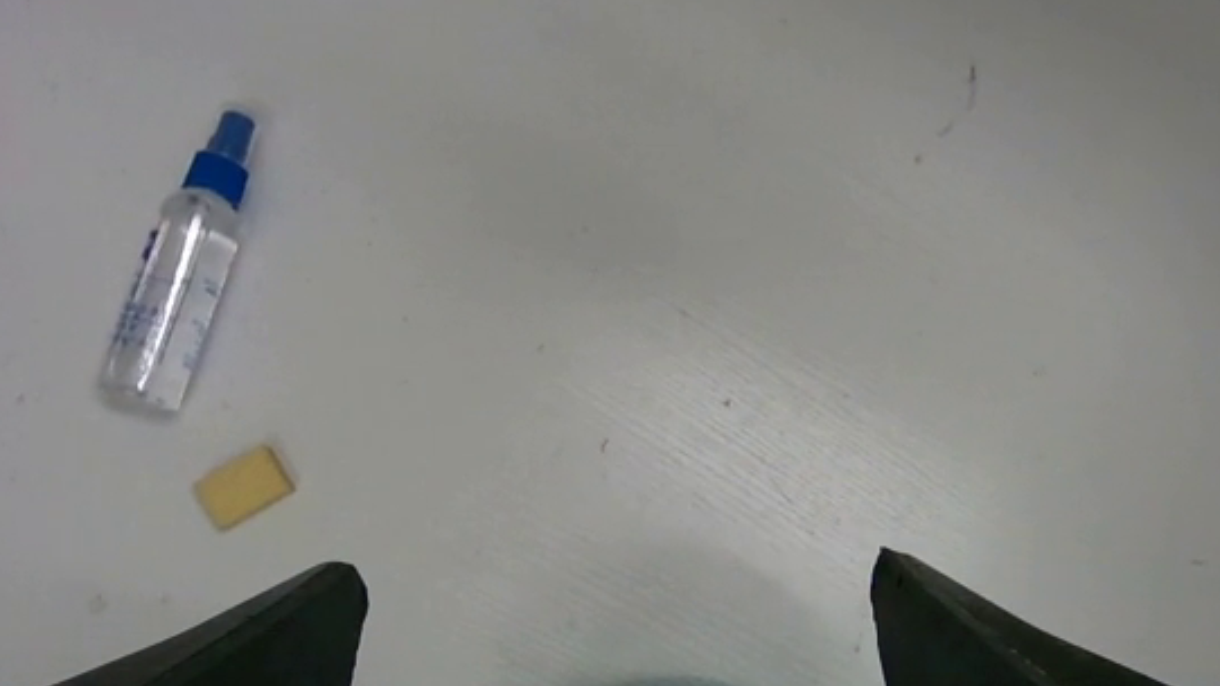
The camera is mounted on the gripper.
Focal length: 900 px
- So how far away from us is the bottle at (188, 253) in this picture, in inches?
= 14.1
